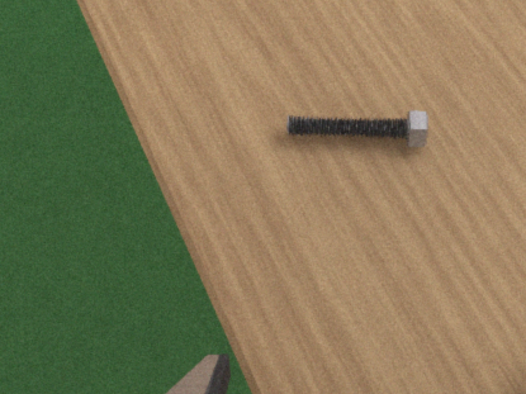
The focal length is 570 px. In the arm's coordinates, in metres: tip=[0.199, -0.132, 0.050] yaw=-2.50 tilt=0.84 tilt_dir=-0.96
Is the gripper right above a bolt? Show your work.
Bolt: pixel (377, 128)
Where the gripper would land if lowered vertically: (388, 368)
Gap right in the image ≈ -0.002 m
Gap up in the image ≈ 0.060 m
Image right, in the arm's axes = (cos(yaw), sin(yaw)) = (cos(-2.50), sin(-2.50)) = (-0.801, -0.598)
Image up, in the arm's axes = (-sin(yaw), cos(yaw)) = (0.598, -0.801)
Move = gap right × image right + gap up × image up = -0.002 × (-0.801, -0.598) + 0.060 × (0.598, -0.801) = (0.037, -0.047) m
New position = tip + move = (0.199, -0.132) + (0.037, -0.047) = (0.236, -0.179) m
Distance to move = √(0.037² + (-0.047)²) = 0.060 m
Lined up (within 0.02 m)? 0.060 ≥ 0.02, so no
